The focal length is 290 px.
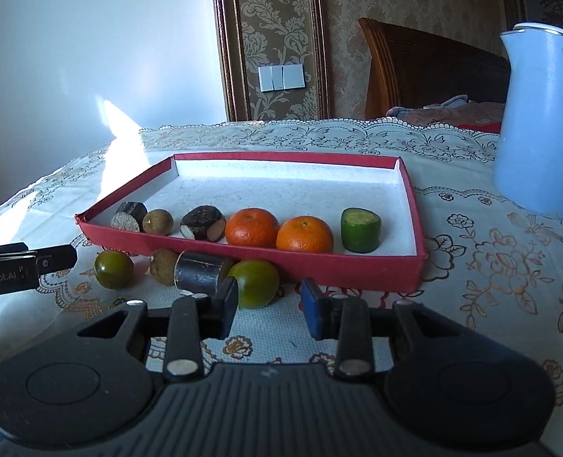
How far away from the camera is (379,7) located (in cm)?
100.3

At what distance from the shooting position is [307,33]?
0.889 metres

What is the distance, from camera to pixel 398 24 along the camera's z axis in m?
1.085

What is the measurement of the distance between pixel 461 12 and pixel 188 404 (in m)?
2.183

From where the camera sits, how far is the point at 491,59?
1468 millimetres

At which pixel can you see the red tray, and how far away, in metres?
[412,206], 0.235 metres

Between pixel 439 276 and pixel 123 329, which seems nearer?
pixel 123 329

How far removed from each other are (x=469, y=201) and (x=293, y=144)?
0.313 metres

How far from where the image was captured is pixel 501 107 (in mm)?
1253

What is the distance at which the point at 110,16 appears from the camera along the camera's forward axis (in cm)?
63.2

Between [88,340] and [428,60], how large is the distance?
157.7 cm

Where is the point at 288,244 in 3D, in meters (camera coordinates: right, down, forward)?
(0.005, 0.011, 0.207)

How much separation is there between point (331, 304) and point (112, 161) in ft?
1.965

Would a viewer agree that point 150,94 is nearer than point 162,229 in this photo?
No

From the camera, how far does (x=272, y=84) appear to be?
0.921 m

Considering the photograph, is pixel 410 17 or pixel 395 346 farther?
pixel 410 17

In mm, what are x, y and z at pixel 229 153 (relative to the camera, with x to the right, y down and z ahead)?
(-69, -99, 375)

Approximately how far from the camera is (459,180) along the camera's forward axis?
0.332m
